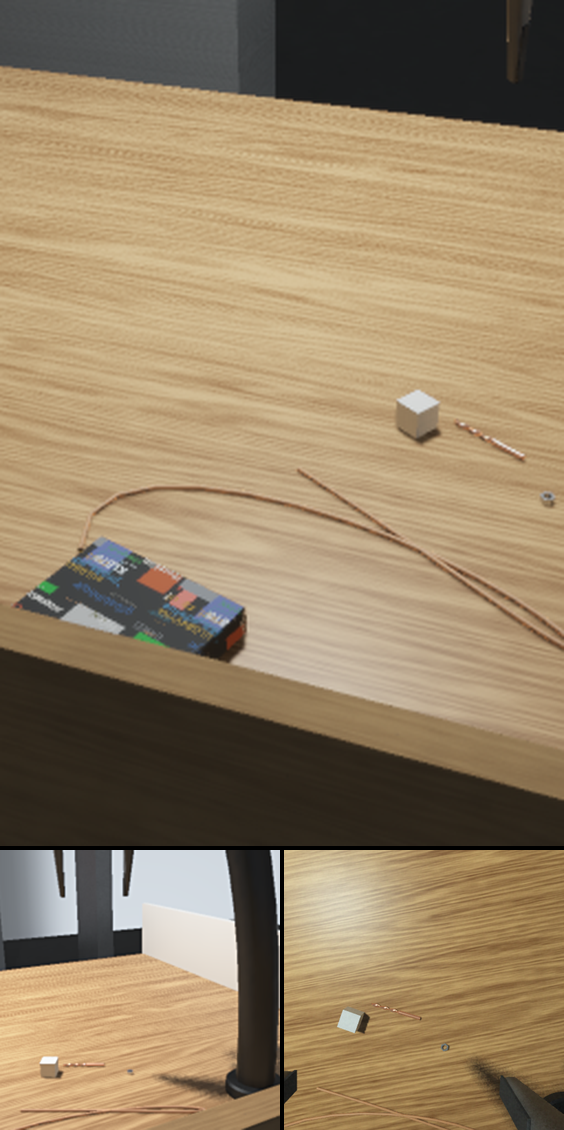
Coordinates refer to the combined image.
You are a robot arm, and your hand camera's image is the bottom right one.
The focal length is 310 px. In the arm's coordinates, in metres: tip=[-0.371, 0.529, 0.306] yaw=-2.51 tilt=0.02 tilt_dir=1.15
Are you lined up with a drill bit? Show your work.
Drill bit: pixel (398, 1012)
Where the gripper would land: (419, 995)
Gap right in the picture ~ -0.027 m
Gap up in the picture ~ -0.024 m
Picture right, in the arm's axes = (cos(yaw), sin(yaw)) = (cos(-2.51), sin(-2.51)) = (-0.807, -0.590)
Picture up, in the arm's axes = (-sin(yaw), cos(yaw)) = (0.590, -0.807)
Move = gap right * picture right + gap up * picture up = -0.027 * (-0.807, -0.590) + (-0.024) * (0.590, -0.807) = (0.008, 0.035) m
New position = tip + move = (-0.371, 0.529) + (0.008, 0.035) = (-0.363, 0.564) m
Length of the move = sqrt(0.008**2 + 0.035**2) = 0.036 m
Lined up (within 0.02 m)? 0.036 >= 0.02, so no
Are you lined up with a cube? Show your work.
Cube: pixel (350, 1019)
Where the gripper would land: (419, 995)
Gap right in the picture ~ -0.087 m
Gap up in the picture ~ -0.031 m
Picture right, in the arm's axes = (cos(yaw), sin(yaw)) = (cos(-2.51), sin(-2.51)) = (-0.807, -0.590)
Picture up, in the arm's axes = (-sin(yaw), cos(yaw)) = (0.590, -0.807)
Move = gap right * picture right + gap up * picture up = -0.087 * (-0.807, -0.590) + (-0.031) * (0.590, -0.807) = (0.052, 0.076) m
New position = tip + move = (-0.371, 0.529) + (0.052, 0.076) = (-0.319, 0.605) m
Length of the move = sqrt(0.052**2 + 0.076**2) = 0.092 m
Lined up (within 0.02 m)? 0.092 >= 0.02, so no
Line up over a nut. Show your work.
Nut: pixel (445, 1049)
Where the gripper would land: (419, 995)
Gap right in the picture ~ 0.039 m
Gap up in the picture ~ -0.073 m
Picture right, in the arm's axes = (cos(yaw), sin(yaw)) = (cos(-2.51), sin(-2.51)) = (-0.807, -0.590)
Picture up, in the arm's axes = (-sin(yaw), cos(yaw)) = (0.590, -0.807)
Move = gap right * picture right + gap up * picture up = 0.039 * (-0.807, -0.590) + (-0.073) * (0.590, -0.807) = (-0.075, 0.036) m
New position = tip + move = (-0.371, 0.529) + (-0.075, 0.036) = (-0.446, 0.565) m
Length of the move = sqrt((-0.075)**2 + 0.036**2) = 0.083 m
Already lined up (within 0.02 m)? 0.083 >= 0.02, so no
